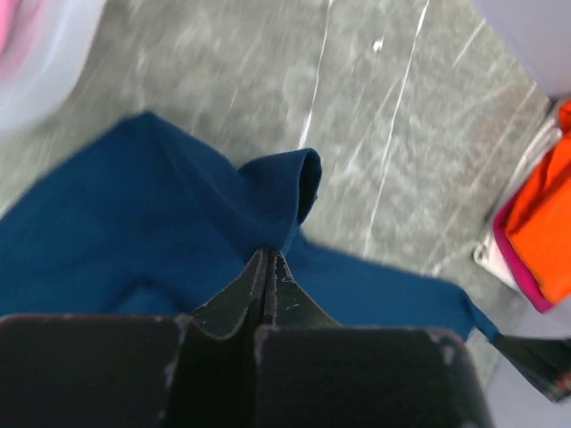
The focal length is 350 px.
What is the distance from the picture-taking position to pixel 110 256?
23.0 cm

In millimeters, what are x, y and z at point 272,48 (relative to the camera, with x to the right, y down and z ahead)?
(-8, -120, 249)

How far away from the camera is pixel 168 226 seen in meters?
0.246

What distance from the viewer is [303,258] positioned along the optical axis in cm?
32.6

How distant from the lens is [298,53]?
26.1 centimetres

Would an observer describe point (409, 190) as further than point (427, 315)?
No

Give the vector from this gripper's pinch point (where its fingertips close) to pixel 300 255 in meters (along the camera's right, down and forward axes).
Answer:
(0.021, 0.018, 0.173)

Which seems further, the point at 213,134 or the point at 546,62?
the point at 546,62

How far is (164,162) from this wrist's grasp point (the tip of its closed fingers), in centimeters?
12.2

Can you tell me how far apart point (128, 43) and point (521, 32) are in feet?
1.262

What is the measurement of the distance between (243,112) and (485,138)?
32.6cm

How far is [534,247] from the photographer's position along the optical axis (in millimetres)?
442

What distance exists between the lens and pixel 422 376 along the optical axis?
3.0 cm

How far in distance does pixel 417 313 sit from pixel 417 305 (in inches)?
0.41

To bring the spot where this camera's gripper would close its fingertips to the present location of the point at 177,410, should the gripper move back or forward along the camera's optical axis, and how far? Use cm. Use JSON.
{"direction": "back", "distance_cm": 11.4}

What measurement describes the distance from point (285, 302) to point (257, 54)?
208 millimetres

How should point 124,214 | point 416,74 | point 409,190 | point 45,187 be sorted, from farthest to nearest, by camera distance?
point 409,190
point 416,74
point 124,214
point 45,187

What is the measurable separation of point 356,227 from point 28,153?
0.890 feet

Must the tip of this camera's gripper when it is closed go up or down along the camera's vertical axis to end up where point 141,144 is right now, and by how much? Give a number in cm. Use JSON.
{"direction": "up", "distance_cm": 6.4}

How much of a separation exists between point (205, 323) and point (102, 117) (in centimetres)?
18.2

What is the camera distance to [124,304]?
0.238m

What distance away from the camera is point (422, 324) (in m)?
0.451

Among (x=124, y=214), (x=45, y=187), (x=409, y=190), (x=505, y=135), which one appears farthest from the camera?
(x=505, y=135)

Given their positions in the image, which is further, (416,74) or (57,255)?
(416,74)

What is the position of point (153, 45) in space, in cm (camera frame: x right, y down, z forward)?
(-7.9, -10.3, 20.9)

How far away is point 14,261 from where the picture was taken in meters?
0.202

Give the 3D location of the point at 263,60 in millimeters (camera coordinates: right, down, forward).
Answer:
(-15, -112, 248)
